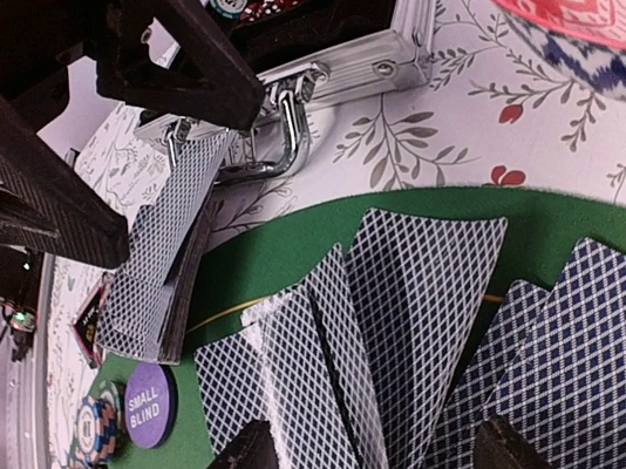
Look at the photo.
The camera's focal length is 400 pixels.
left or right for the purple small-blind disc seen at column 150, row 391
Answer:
Left.
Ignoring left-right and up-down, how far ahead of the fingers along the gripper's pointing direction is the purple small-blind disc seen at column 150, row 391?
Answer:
2.3 in.
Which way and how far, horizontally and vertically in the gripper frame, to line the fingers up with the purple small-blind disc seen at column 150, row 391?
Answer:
Left: 4.4 in; down: 2.2 in.
